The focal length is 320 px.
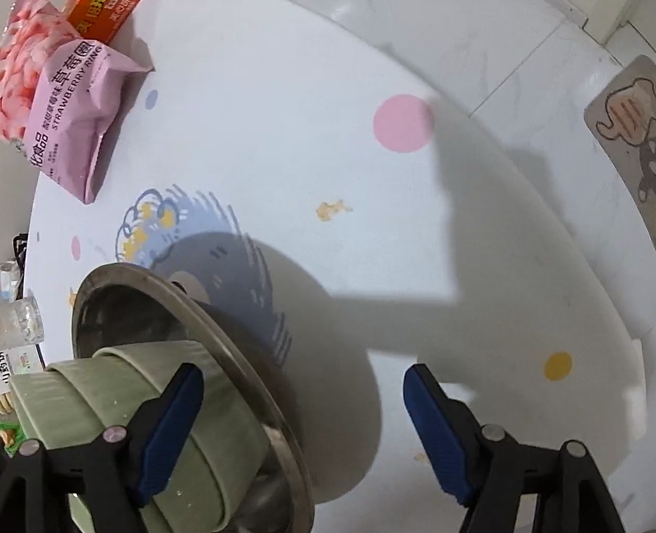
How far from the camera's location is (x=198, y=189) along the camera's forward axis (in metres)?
0.162

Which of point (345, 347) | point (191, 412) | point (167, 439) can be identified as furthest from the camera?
point (345, 347)

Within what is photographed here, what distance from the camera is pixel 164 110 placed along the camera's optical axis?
16.6cm

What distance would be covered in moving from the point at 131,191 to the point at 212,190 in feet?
0.268

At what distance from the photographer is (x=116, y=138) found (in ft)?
0.624

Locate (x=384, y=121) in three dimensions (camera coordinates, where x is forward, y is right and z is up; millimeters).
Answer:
(119, 23, 58)

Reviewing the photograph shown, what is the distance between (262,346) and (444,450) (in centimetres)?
10.9

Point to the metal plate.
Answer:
(231, 343)

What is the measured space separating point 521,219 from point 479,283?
30 mm

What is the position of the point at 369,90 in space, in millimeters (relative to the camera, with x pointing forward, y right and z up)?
(119, 18, 73)

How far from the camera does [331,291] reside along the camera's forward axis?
5.50 inches

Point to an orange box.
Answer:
[105, 0]

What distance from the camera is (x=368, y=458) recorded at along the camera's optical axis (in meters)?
0.144

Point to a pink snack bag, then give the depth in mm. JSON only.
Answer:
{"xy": [74, 118], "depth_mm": 146}

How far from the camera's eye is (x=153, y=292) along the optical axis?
0.357 ft

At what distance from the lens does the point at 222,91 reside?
0.147 m

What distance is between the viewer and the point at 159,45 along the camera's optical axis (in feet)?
0.534

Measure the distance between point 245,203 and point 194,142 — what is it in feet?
0.171

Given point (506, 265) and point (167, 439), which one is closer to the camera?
point (167, 439)

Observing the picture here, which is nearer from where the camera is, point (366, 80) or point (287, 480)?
point (287, 480)
